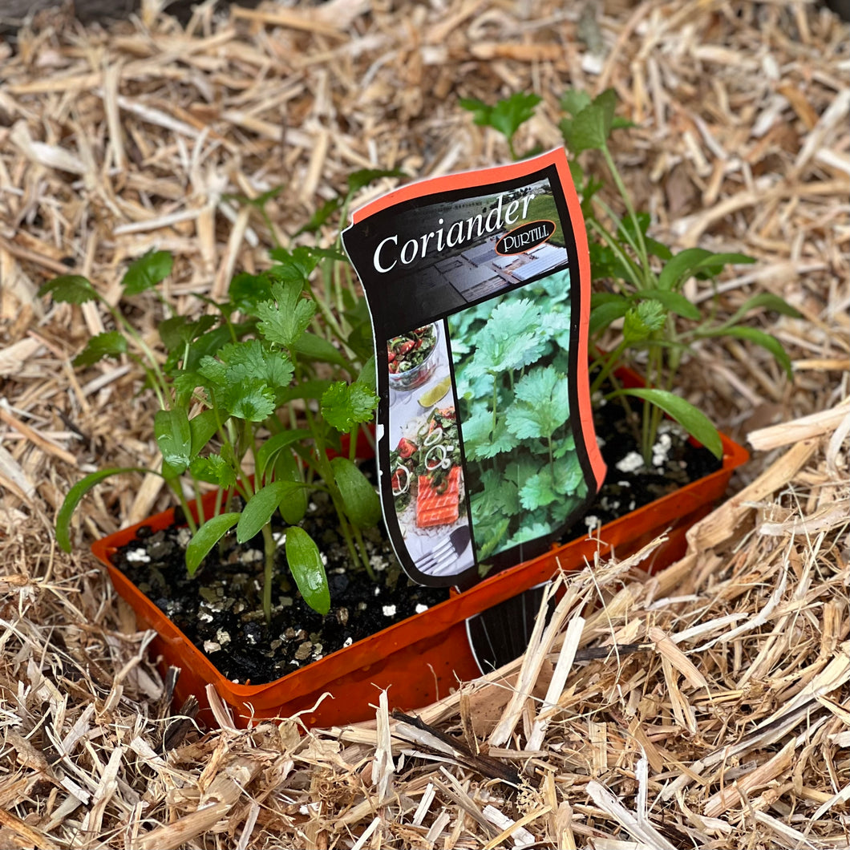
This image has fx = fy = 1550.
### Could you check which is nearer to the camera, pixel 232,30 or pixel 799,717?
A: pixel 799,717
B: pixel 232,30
A

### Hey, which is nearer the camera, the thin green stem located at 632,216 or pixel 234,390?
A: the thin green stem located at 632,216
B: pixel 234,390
B

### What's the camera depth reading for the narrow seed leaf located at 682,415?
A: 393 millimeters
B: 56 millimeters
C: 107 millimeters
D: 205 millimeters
A

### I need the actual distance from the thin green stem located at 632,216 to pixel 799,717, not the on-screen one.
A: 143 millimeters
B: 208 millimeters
A

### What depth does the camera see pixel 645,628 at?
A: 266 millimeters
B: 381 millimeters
B

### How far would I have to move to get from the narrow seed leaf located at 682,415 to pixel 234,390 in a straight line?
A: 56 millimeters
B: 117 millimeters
B

